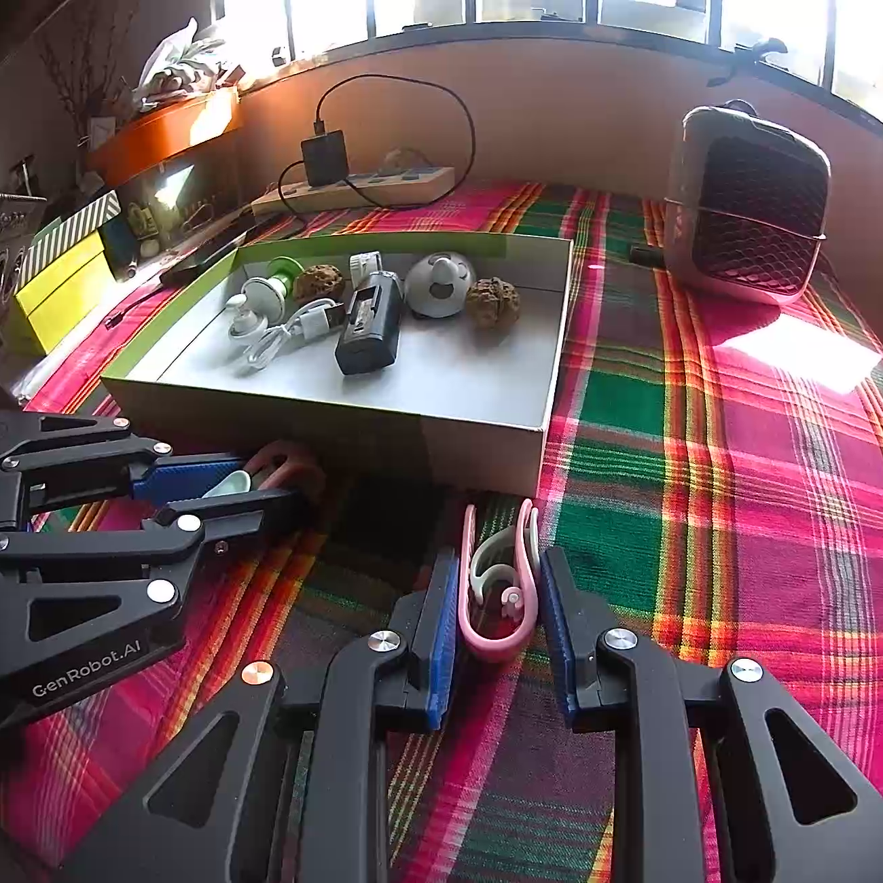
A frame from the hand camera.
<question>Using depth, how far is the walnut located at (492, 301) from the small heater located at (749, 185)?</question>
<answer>About 18.0 centimeters.</answer>
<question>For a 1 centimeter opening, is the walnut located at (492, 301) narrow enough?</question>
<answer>No.</answer>
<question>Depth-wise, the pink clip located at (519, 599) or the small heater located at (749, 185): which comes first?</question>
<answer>The pink clip.</answer>
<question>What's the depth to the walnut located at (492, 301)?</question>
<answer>About 19.0 centimeters.</answer>
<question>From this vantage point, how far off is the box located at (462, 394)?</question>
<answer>About 18.0 centimeters.</answer>
